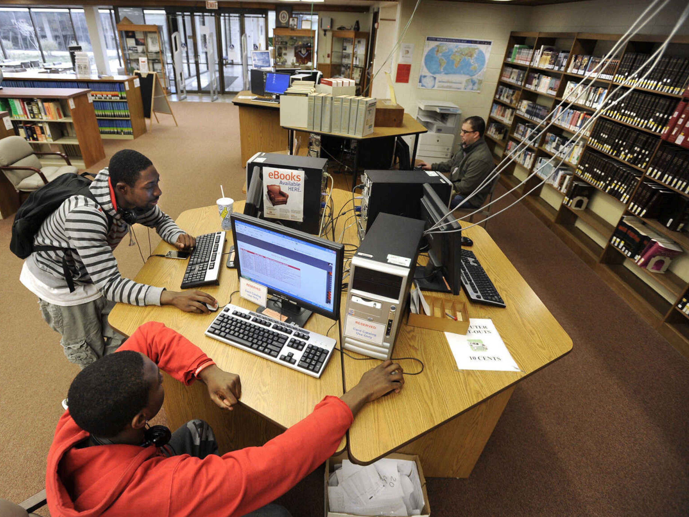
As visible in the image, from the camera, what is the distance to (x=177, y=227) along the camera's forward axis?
6.68 ft

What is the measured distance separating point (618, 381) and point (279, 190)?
2.48 meters

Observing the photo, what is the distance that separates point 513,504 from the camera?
1.76 m

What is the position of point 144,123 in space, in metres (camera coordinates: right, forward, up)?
(-3.69, 6.78, 2.48)

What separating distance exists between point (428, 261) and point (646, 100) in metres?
2.73

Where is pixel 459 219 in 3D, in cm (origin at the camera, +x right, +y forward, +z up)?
(51, 166, 17)

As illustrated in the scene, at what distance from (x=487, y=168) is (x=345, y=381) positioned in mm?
2862

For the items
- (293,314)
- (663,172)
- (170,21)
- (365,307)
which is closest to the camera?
(365,307)

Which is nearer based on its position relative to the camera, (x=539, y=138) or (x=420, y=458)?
(x=420, y=458)

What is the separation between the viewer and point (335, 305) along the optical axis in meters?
1.38

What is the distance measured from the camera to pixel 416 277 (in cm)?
187

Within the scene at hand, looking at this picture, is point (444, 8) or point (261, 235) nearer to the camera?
point (261, 235)

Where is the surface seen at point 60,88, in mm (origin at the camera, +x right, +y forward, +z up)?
(-4233, 5477, 2532)

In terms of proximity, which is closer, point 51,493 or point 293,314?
point 51,493

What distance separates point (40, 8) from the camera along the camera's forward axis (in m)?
8.92

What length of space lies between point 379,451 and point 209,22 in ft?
34.3

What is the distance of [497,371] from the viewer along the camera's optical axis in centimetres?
141

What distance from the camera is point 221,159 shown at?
5.80 meters

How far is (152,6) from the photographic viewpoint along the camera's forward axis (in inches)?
334

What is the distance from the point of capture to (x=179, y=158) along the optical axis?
574 cm

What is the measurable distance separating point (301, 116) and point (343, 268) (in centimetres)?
239

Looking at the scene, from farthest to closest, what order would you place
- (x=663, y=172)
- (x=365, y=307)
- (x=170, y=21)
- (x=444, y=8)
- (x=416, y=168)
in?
(x=170, y=21) > (x=444, y=8) > (x=416, y=168) > (x=663, y=172) > (x=365, y=307)

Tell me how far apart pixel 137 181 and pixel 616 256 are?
4008 millimetres
